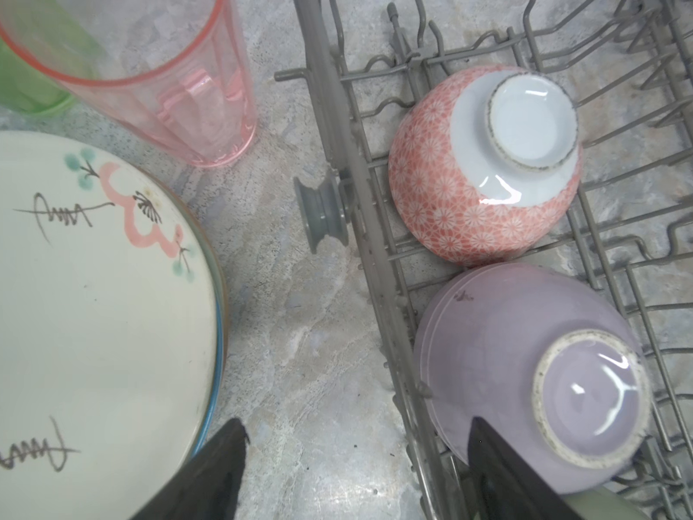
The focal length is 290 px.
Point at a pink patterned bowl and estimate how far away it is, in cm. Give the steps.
Location: (486, 161)
Edges: (425, 96), (550, 228)
Size in pixels = sqrt((550 - 425)**2 + (228 - 96)**2) = 182 px
Physical size ~ 9.7 cm
Depth = focal length * physical size / size in pixels = 290 * 9.7 / 182 = 15.5 cm
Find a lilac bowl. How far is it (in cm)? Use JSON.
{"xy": [529, 352], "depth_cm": 11.9}
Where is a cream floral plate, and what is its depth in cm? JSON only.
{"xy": [84, 336], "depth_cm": 14.9}
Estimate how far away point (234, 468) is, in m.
0.085
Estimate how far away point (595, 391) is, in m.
0.118
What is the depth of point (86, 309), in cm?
15.1
